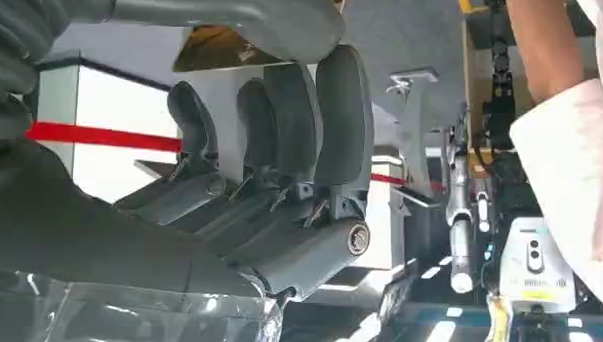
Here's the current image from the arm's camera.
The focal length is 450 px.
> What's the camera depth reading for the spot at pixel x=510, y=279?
about 1.72 m
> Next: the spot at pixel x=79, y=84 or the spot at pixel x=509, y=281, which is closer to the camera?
the spot at pixel x=509, y=281
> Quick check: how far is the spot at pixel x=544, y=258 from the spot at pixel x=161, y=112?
about 3.05 m
